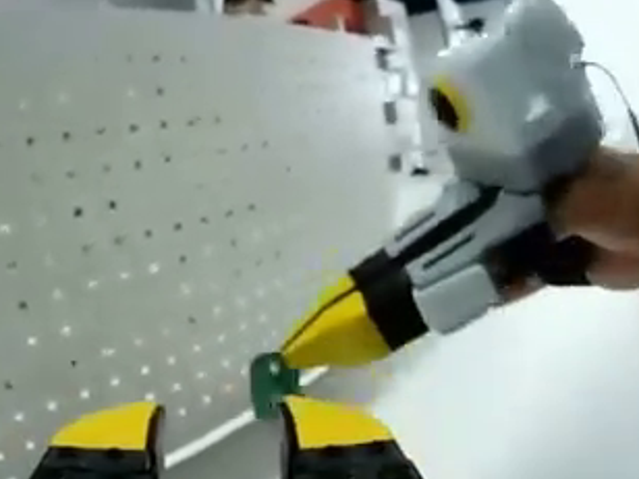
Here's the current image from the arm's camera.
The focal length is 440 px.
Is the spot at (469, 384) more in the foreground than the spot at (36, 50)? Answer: no
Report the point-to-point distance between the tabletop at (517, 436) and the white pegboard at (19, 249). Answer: 41.1 cm
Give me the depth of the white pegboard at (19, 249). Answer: 22.5 cm
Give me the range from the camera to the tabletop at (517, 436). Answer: 33.2 cm
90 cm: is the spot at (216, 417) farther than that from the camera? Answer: no
